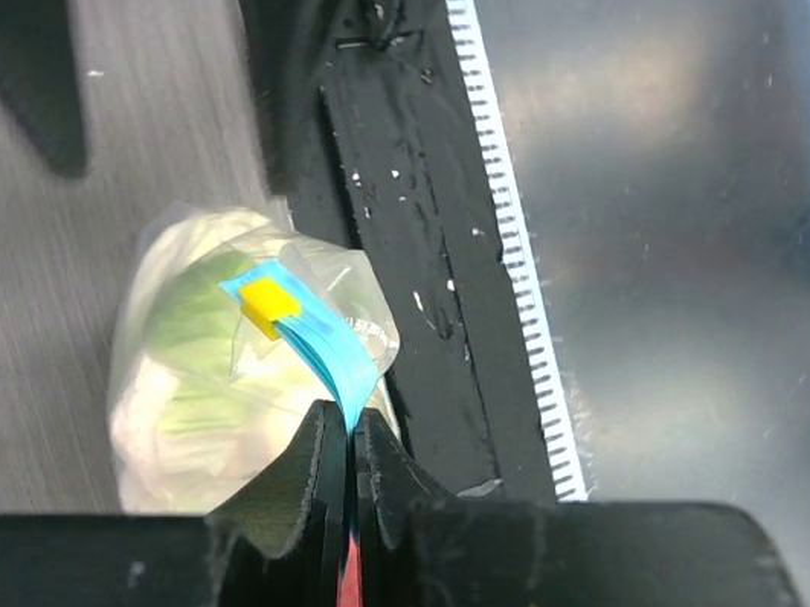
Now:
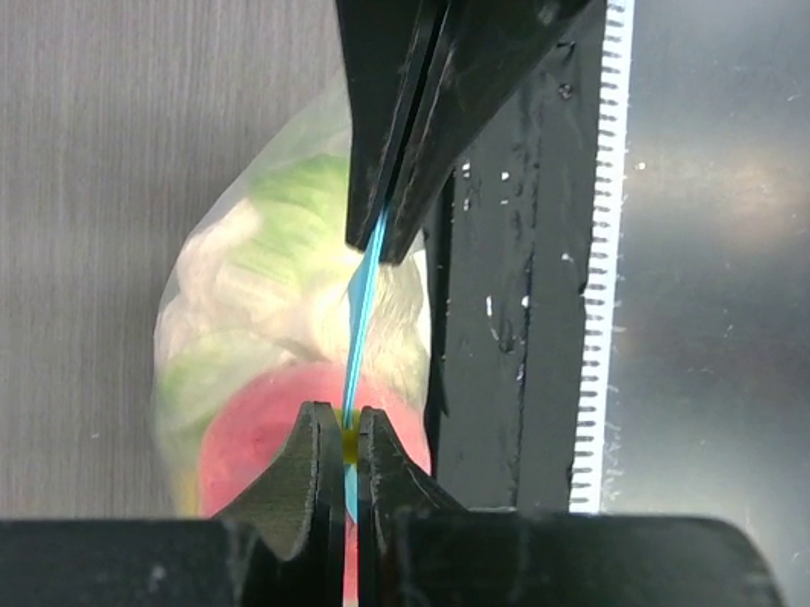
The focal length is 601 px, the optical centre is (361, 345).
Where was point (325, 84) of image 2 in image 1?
[196, 141]
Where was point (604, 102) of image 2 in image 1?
[467, 74]
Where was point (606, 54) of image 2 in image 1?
[455, 28]
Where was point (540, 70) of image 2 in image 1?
[398, 62]
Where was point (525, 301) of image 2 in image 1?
[450, 284]
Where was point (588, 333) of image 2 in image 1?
[518, 295]
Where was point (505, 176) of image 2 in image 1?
[395, 173]
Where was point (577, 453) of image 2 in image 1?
[542, 409]
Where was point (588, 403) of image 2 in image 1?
[538, 360]
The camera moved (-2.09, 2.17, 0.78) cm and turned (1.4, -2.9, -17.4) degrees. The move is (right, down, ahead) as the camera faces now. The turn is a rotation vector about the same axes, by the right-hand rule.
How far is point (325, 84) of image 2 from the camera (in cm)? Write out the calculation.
Same point in image 1: (196, 141)
Lens distortion: small
Without the rotation = (196, 141) rotated by (-1.4, 2.9, 17.4) degrees = (294, 124)
Disparity in y = 124 − 84 = 40 px
Pixels from centre = 124 − 345 = -221 px
Depth = (focal length × move down − pixels from centre × move ahead) ÷ disparity = (601 × 2.17 − (-221) × 0.78) ÷ 40 = (1304.17 − (-172.38)) ÷ 40 = 1476.55 ÷ 40 = 36.9 cm
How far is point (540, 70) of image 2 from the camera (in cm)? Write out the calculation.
Same point in image 1: (398, 62)
Lens distortion: small
Without the rotation = (398, 62) rotated by (-1.4, 2.9, 17.4) degrees = (508, 106)
Disparity in y = 106 − 70 = 36 px
Pixels from centre = 106 − 345 = -239 px
Depth = (focal length × move down − pixels from centre × move ahead) ÷ disparity = (601 × 2.17 − (-239) × 0.78) ÷ 36 = (1304.17 − (-186.42)) ÷ 36 = 1490.59 ÷ 36 = 41.4 cm
